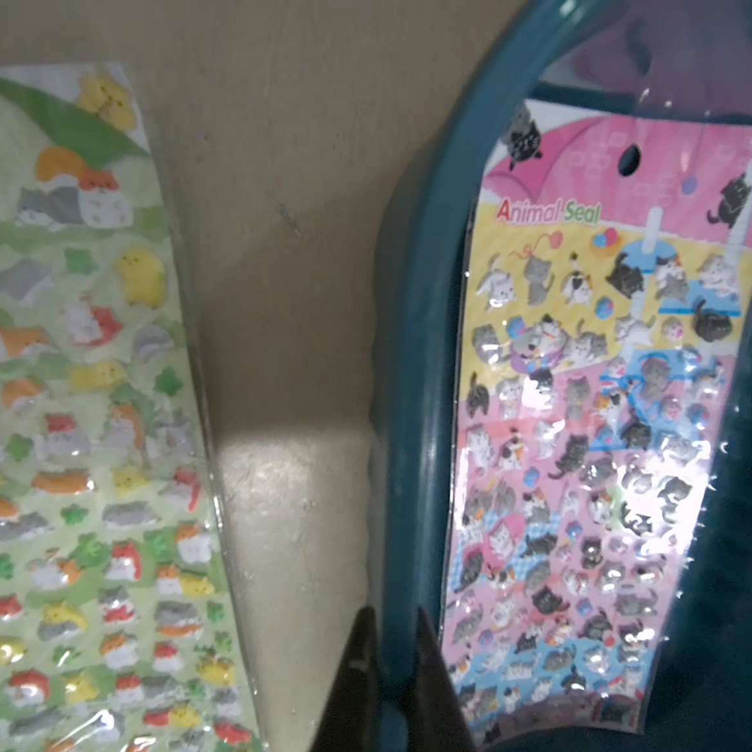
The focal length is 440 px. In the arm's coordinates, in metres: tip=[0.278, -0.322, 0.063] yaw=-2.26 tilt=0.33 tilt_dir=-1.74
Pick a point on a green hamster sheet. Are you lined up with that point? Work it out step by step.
Green hamster sheet: pixel (13, 595)
Going straight down, the gripper lands at: (351, 503)
Offset right in the image ≈ -0.094 m
Offset up in the image ≈ -0.012 m
Image right, in the arm's axes = (cos(yaw), sin(yaw)) = (cos(-2.26), sin(-2.26)) = (-0.636, -0.772)
Image up, in the arm's axes = (-sin(yaw), cos(yaw)) = (0.772, -0.636)
Move = offset right × image right + offset up × image up = -0.094 × (-0.636, -0.772) + (-0.012) × (0.772, -0.636) = (0.051, 0.080) m
Goal = tip + move = (0.278, -0.322) + (0.051, 0.080) = (0.329, -0.242) m
Distance to move = √(0.051² + 0.080²) = 0.095 m
Lined up (within 0.02 m)? 0.095 ≥ 0.02, so no
